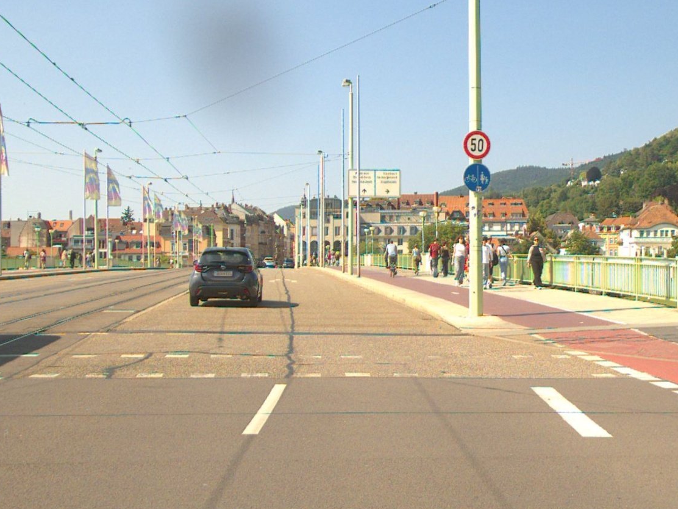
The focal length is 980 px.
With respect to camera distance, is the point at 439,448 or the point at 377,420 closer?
the point at 439,448

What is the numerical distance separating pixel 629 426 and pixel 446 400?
6.69 feet

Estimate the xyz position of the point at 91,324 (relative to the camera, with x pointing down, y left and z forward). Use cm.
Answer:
(123, 455, 1856)

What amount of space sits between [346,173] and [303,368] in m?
44.4

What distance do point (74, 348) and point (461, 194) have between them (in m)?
9.22

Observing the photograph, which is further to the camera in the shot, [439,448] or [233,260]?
[233,260]

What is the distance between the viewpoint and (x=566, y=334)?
1673cm

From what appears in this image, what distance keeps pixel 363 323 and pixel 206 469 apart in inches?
493

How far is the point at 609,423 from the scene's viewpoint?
339 inches

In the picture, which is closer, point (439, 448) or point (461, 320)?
point (439, 448)

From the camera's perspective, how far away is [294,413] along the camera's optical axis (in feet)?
29.9

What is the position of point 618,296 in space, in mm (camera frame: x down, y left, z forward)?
(992, -6953, 24098)

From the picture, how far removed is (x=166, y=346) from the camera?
48.2ft

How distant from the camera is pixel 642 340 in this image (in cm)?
1567

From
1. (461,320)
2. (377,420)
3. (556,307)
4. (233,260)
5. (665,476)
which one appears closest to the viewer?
(665,476)

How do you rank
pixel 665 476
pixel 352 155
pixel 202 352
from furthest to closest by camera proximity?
pixel 352 155, pixel 202 352, pixel 665 476

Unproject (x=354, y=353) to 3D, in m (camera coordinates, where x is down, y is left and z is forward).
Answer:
(1.34, -0.22, 13.93)

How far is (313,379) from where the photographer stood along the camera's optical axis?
1140cm

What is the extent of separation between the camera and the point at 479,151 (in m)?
20.6

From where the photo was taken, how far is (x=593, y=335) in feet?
54.5

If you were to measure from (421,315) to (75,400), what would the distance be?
39.7 feet

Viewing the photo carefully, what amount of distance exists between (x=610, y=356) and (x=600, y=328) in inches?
132

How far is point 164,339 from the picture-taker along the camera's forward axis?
619 inches
